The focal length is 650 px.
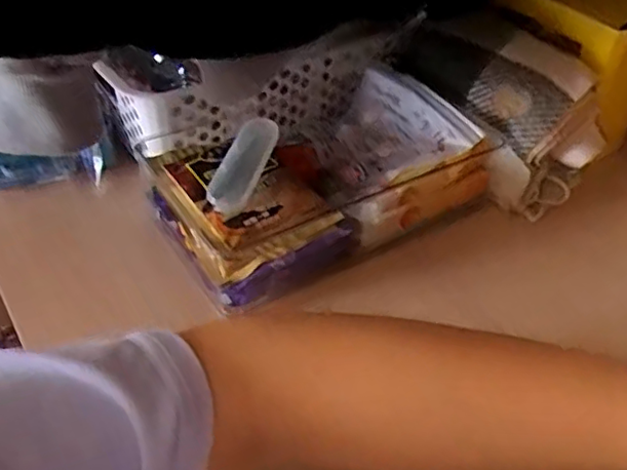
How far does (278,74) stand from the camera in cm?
48.3

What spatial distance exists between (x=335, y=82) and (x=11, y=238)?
0.29 meters

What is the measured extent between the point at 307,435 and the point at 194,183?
258 mm

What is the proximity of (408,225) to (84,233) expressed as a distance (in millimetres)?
251

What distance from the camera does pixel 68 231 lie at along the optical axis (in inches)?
19.78

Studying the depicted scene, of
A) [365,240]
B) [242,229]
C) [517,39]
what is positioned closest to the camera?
[242,229]

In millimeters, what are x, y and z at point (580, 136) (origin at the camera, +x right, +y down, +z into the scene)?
(199, -73, 490)

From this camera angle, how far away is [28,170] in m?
0.49

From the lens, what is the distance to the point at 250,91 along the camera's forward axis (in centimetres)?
48.3

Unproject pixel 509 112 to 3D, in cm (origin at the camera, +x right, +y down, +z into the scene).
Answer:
(14.6, -9.1, 48.7)

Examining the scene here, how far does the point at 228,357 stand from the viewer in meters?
0.24

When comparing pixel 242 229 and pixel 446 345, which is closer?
pixel 446 345

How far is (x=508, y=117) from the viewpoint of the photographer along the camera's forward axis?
0.49m

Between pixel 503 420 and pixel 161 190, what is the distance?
0.28 meters

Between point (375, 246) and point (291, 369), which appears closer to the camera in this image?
point (291, 369)

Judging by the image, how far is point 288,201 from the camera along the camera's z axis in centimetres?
43.5

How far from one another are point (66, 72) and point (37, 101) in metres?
0.02

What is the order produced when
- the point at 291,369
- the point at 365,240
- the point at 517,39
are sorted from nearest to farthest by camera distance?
the point at 291,369 → the point at 365,240 → the point at 517,39

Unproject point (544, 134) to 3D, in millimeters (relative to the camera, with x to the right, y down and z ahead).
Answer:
(169, -73, 479)

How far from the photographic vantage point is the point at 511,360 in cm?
25.3

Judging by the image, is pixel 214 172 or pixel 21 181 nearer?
pixel 214 172

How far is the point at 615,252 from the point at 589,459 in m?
0.31

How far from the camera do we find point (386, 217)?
0.45 meters
